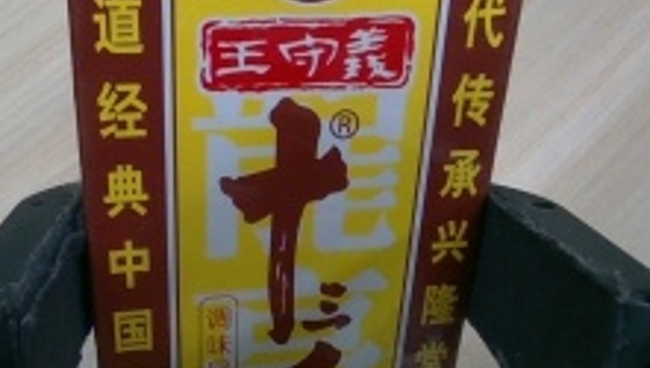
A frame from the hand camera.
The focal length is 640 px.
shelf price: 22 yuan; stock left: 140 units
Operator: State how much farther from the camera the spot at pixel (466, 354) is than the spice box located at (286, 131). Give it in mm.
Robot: 98
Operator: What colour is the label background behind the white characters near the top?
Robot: It is red.
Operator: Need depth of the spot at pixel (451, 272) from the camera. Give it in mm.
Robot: 94
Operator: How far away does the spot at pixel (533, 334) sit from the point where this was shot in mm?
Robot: 87
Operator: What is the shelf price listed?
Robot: 22 yuan
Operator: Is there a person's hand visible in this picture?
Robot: No, there isn't.
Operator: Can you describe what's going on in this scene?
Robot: A printed box covered in Chinese writing stands between two dark gripper fingers, one on each side. Behind it is a pale surface with a light wood-like grain.
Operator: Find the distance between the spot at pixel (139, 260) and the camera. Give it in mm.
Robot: 80
